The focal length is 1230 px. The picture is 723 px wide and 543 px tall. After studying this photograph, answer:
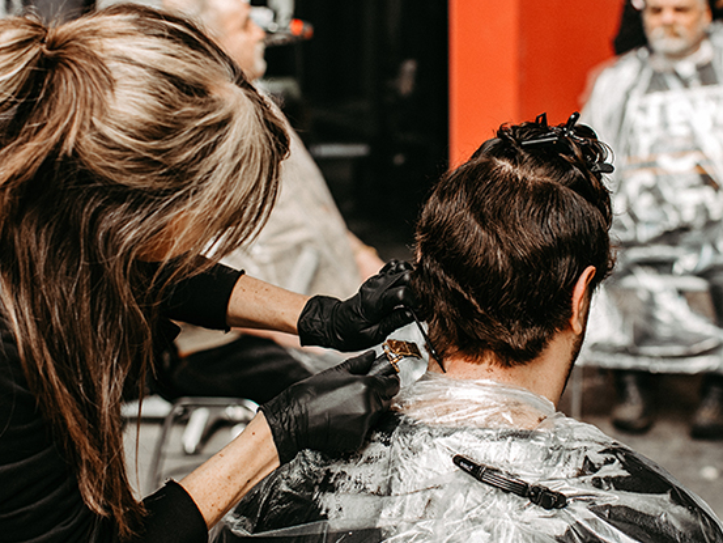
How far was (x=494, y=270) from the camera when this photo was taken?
1.40 m

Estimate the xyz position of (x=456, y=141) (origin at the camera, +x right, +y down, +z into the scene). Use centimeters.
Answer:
(34, -47, 441)

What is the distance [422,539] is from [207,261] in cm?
38

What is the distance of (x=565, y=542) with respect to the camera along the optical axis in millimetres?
1322

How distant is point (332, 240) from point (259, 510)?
5.95ft

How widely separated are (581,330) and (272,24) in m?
3.00

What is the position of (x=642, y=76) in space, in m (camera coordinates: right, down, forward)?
(0.87, -0.61, 3.77)

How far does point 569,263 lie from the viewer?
4.58 ft

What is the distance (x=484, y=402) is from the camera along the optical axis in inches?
56.2

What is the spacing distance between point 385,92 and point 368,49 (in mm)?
169

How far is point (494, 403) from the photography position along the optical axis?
143cm

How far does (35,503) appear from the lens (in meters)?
1.15

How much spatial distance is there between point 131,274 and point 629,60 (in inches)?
114

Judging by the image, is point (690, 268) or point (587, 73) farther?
point (587, 73)

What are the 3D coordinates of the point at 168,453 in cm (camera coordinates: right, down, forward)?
(-56, 52, 357)

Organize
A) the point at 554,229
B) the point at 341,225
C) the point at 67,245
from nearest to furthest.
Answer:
1. the point at 67,245
2. the point at 554,229
3. the point at 341,225

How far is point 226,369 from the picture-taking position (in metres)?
2.75

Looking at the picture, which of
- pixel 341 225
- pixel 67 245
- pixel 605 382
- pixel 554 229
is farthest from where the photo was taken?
pixel 605 382

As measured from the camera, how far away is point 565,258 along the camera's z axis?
1394mm

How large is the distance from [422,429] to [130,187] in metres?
0.48

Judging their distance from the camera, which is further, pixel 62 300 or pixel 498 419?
pixel 498 419

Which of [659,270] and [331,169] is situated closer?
[659,270]

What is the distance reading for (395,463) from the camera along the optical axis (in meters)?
1.41
